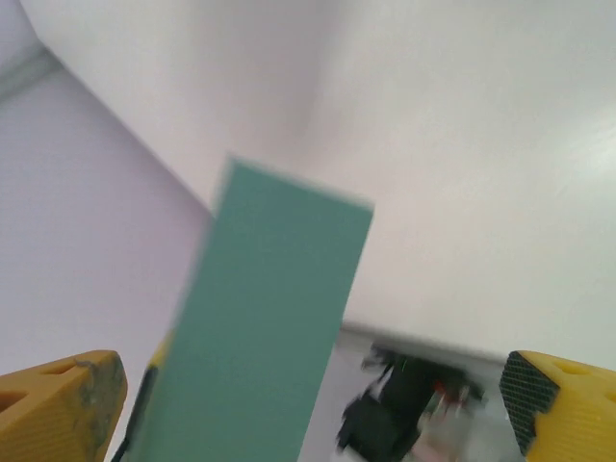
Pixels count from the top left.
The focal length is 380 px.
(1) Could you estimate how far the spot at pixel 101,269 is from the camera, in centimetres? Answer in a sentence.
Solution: Along the camera's viewing axis, the spot at pixel 101,269 is 65.1 cm out.
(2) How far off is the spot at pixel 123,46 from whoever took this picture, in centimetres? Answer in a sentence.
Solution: The spot at pixel 123,46 appears at a camera distance of 43.5 cm.
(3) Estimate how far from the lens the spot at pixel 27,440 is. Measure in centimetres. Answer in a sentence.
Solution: The distance from the camera to the spot at pixel 27,440 is 6.6 cm.
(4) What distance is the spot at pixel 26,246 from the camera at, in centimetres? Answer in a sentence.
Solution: Measured from the camera, the spot at pixel 26,246 is 61.7 cm away.
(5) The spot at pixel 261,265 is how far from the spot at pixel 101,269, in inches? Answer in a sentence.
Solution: The segment joining the spot at pixel 101,269 and the spot at pixel 261,265 has a length of 26.2 in.
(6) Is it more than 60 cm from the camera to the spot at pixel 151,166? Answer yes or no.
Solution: Yes
